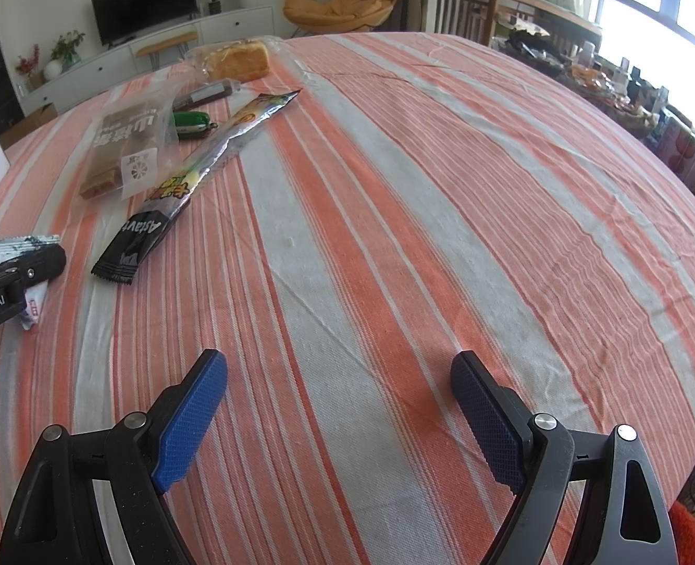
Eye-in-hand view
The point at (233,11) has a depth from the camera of 1.728m.
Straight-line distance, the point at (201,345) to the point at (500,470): 0.118m.
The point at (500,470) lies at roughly 0.068m from the camera.
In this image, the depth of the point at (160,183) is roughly 0.170m.
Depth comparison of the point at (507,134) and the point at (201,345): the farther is the point at (507,134).
